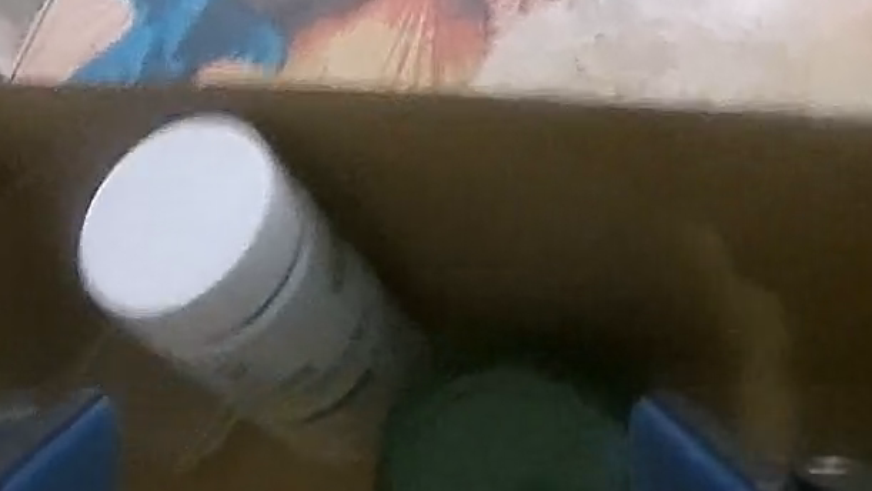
how far between the white-lidded bottle located at <199, 243> and the cardboard box located at <857, 287>
(Unit: millimetres) Answer in JSON.
Answer: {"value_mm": 159}
The white-lidded bottle — how wide is it in reality (millimetres)? Answer in JSON.
Answer: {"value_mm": 54}
The white-lidded bottle, length end to end (millimetres)? Answer in JSON.
Answer: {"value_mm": 103}
